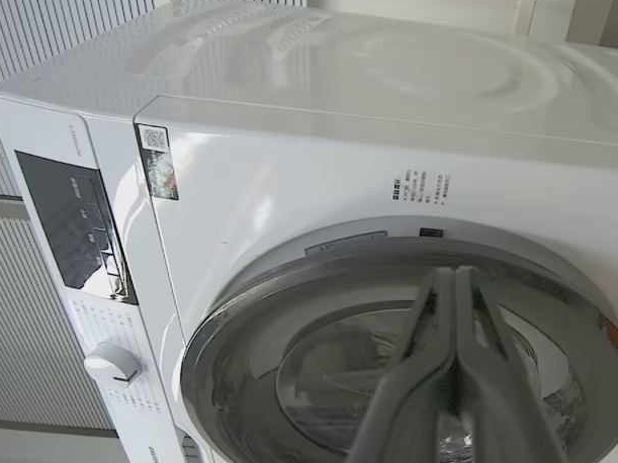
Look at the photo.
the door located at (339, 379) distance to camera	581 millimetres
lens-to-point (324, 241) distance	427 millimetres
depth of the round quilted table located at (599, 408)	not in this picture
